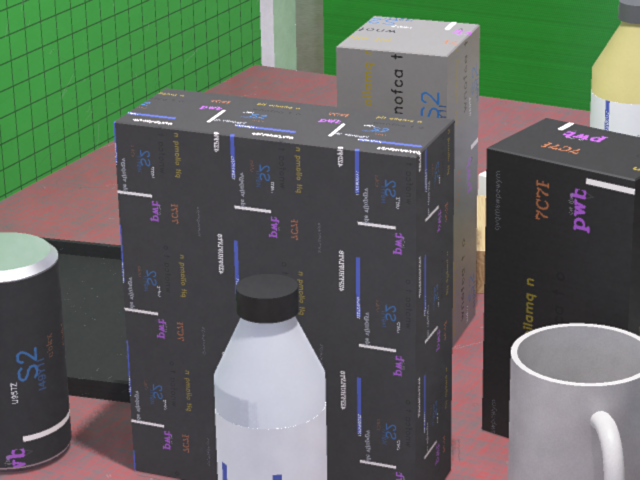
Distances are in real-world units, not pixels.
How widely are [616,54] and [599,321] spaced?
369 millimetres

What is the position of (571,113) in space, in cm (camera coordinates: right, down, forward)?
(21.7, -10.9, 164.6)

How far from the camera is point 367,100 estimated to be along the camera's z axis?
1151 millimetres

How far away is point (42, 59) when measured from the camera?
4.886 feet

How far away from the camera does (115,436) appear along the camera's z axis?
110.9 cm

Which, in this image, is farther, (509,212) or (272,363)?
(509,212)

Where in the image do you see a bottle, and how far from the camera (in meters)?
(270,390), 0.909 meters

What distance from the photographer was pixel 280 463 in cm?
92.2

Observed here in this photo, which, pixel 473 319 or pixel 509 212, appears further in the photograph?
pixel 473 319

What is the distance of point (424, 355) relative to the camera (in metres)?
0.989

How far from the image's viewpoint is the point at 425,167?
950mm

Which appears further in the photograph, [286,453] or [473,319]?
[473,319]

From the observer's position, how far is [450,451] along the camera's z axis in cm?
105.8

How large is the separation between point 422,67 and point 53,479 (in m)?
0.323

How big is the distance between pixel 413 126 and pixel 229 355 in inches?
6.15

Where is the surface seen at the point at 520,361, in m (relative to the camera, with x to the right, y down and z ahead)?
(0.101, 0.061, 0.964)

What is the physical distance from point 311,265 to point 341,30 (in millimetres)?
2528

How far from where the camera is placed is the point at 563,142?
3.438 feet
